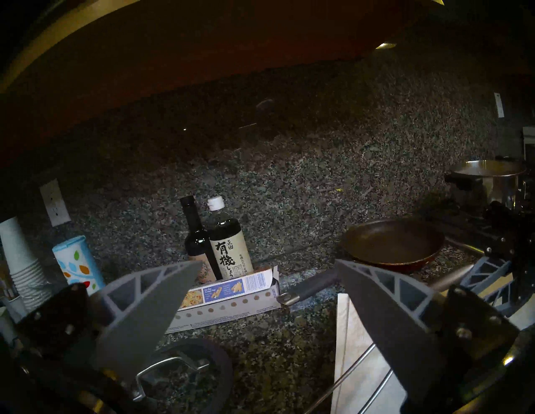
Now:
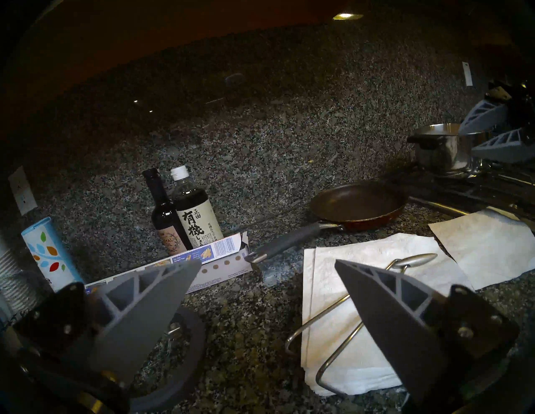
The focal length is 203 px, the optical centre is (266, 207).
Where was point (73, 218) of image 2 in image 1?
[107, 235]
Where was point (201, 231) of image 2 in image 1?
[232, 262]
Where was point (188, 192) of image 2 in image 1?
[223, 223]
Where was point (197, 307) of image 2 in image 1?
[223, 340]
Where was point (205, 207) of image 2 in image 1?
[238, 239]
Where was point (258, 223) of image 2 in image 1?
[287, 255]
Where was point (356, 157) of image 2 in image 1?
[390, 191]
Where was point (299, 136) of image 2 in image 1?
[333, 170]
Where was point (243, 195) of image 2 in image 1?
[274, 225]
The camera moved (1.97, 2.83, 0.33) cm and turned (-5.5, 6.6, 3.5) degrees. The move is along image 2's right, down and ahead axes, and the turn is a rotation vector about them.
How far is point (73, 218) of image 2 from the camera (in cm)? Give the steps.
In image 1: (107, 235)
Lens distortion: too large to triangulate
Estimated depth ≈ 40.6 cm
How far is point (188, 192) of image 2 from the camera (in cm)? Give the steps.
In image 1: (223, 223)
Lens distortion: small
With the camera's turn undone = (223, 223) rotated by (5.5, -6.6, -3.5) degrees = (199, 207)
Shift in y = 207 - 192 = 15 px
Pixels from centre = 207 - 207 = 0 px
Depth = (focal length × move down - pixels from centre × move ahead) / shift = (203 × 2.83 - 0 × 0.33) / 15 = (574.49 - 0) / 15 = 574.49 / 15 = 38.3 cm
